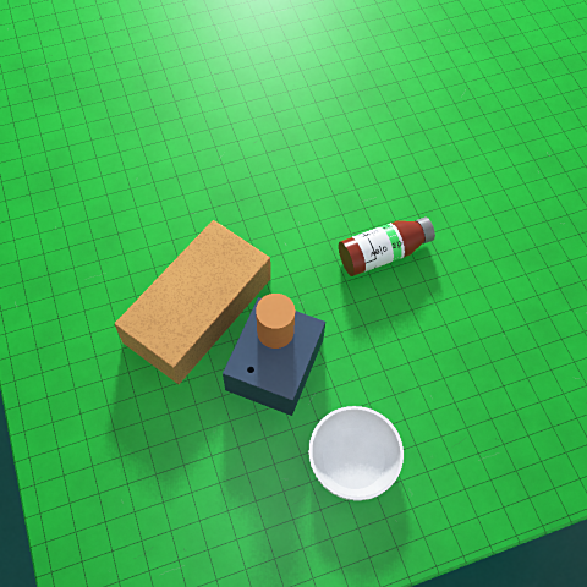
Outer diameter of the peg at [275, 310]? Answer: approx. 40 mm
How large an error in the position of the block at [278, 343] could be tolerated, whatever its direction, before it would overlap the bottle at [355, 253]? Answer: approx. 83 mm
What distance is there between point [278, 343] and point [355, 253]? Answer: approx. 152 mm
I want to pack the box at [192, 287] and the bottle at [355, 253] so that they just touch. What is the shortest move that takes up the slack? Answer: approx. 88 mm
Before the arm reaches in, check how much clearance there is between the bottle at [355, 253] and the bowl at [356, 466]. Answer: approx. 163 mm
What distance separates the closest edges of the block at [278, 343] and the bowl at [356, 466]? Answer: approx. 32 mm
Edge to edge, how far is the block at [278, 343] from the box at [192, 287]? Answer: approx. 19 mm
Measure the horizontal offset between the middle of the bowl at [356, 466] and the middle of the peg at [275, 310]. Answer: approx. 150 mm
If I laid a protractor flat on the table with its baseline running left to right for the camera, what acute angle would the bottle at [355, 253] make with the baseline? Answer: approx. 23°
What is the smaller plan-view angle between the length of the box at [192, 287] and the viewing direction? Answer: approx. 34°
